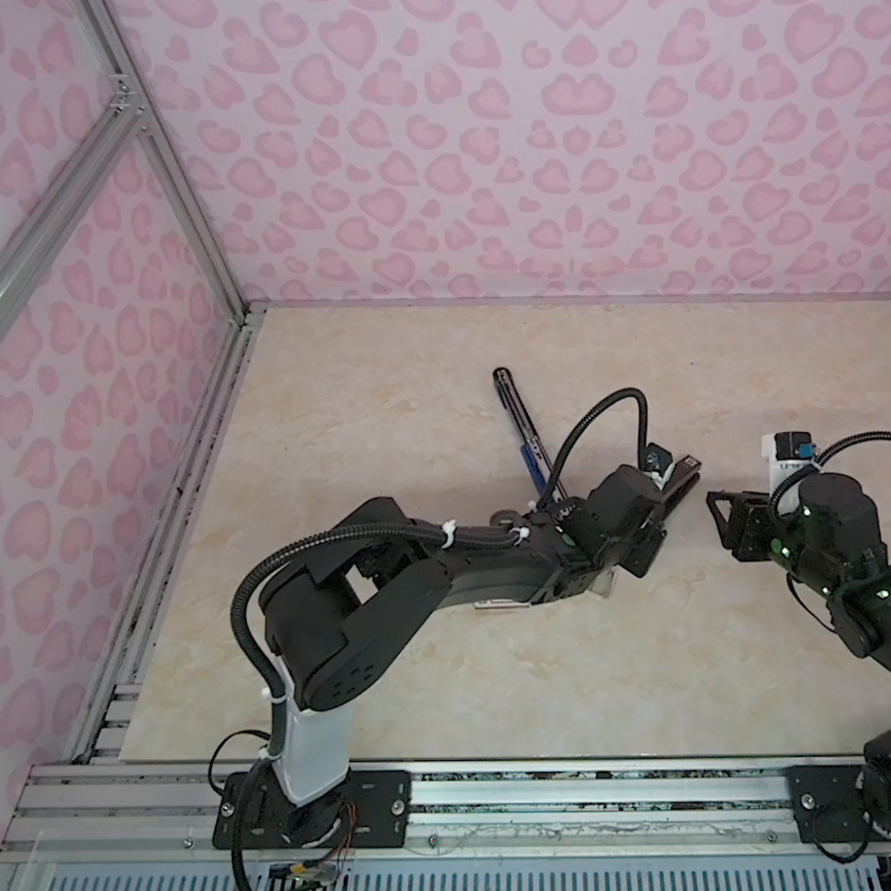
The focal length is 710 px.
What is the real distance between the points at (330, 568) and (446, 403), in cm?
59.6
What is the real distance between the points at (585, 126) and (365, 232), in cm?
39.5
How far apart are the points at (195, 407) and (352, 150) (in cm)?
48.9
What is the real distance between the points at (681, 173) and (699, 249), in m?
0.158
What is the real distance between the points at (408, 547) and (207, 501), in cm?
59.6
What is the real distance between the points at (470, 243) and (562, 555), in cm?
65.1
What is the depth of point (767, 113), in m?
1.006
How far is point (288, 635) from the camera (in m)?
0.497
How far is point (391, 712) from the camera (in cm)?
81.4
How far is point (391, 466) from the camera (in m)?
1.029
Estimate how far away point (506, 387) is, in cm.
108.0
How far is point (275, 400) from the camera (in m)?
1.103
